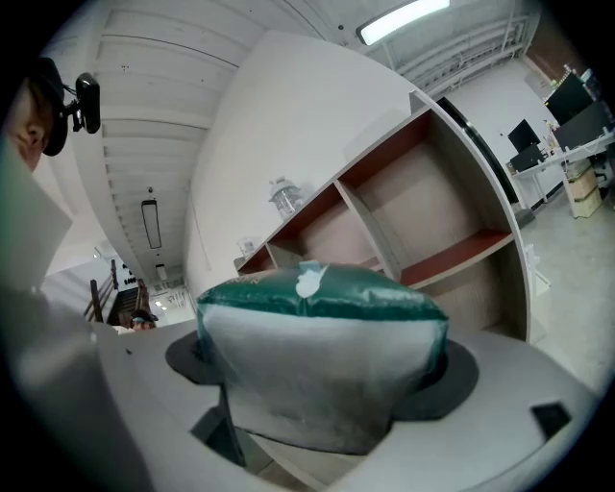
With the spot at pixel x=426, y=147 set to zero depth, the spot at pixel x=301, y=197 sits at 19.4 centimeters.
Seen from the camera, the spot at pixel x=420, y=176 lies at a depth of 29.6 centimeters.
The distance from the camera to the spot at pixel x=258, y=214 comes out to 71.0 centimeters.
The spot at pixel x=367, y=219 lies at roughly 32.0 centimeters from the camera.
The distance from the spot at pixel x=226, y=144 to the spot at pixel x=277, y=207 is 88.5 centimeters.
